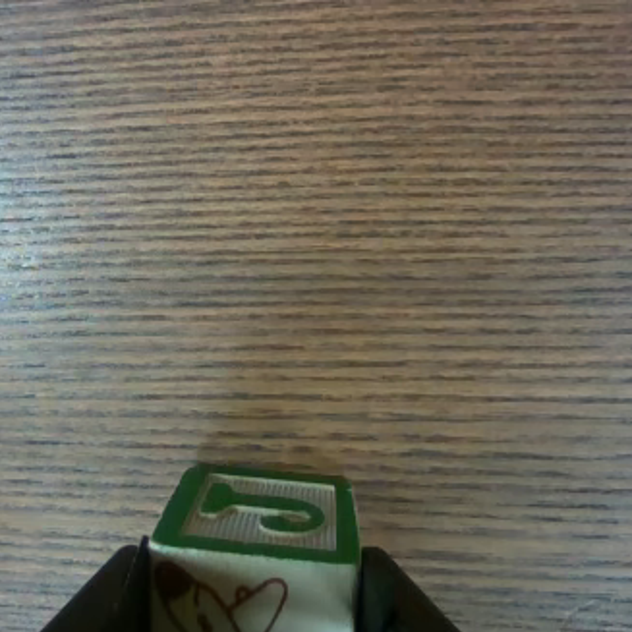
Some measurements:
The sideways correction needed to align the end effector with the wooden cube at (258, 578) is 0.1 centimetres right.
